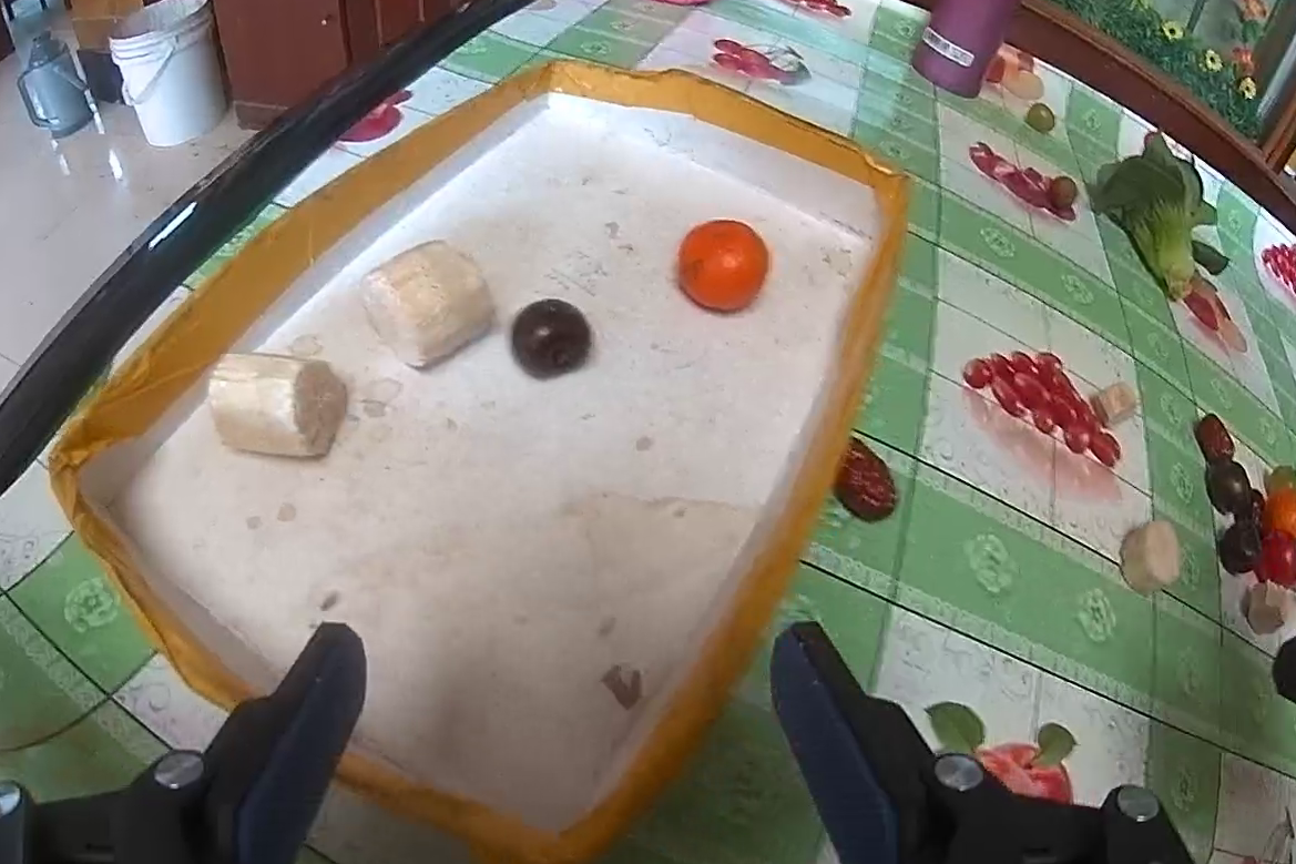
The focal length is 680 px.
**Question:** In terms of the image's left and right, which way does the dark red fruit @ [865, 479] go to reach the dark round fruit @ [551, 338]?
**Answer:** left

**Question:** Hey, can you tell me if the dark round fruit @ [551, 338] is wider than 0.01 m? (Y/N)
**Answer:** Y

